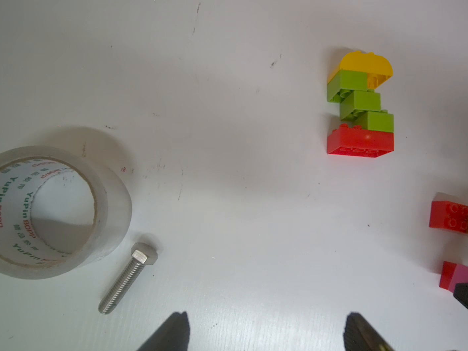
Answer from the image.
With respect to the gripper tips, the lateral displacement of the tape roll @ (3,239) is 20.7 cm to the left.
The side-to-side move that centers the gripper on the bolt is 11.2 cm to the left.
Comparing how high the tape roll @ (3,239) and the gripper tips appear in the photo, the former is higher.
